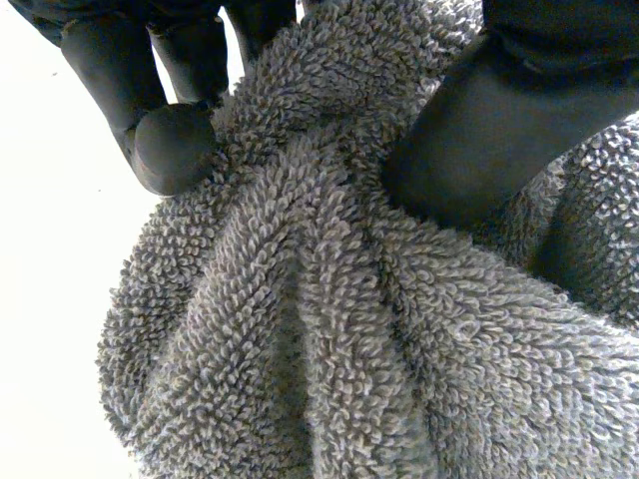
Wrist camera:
Query: Order the spot at pixel (109, 455) and the spot at pixel (92, 197) by distance to the camera: which is closest?
Result: the spot at pixel (109, 455)
Query: So how far away from us is the spot at pixel (37, 235) in this picture?
Result: 0.555 m
Query: Say how far the spot at pixel (109, 455) is from the spot at pixel (37, 235).
Result: 0.319 m
